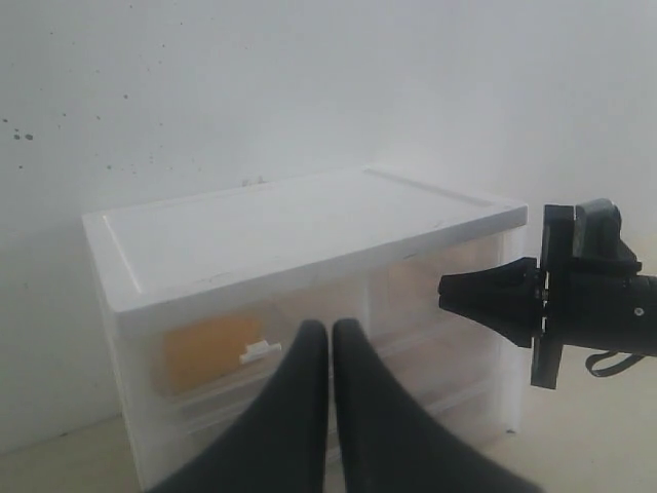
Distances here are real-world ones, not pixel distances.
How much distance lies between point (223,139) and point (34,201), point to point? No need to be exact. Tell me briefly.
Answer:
Straight-line distance, point (223,139) to point (34,201): 7 inches.
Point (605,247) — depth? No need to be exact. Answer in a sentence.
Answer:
Point (605,247) sits 13 inches from the camera.
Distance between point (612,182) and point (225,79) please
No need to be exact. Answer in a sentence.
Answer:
The actual distance between point (612,182) and point (225,79) is close to 28 inches.
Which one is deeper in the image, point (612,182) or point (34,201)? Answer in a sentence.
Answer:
Seen from the camera, of point (34,201) and point (612,182) the further one is point (612,182).
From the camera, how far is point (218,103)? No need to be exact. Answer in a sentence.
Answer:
From the viewpoint of this photo, point (218,103) is 21 inches away.
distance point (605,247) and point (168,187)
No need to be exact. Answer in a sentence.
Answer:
The vector from point (605,247) to point (168,187) has a length of 16 inches.
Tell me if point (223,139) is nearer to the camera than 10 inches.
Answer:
No
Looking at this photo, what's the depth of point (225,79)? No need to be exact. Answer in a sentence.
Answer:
Point (225,79) appears at a camera distance of 21 inches.
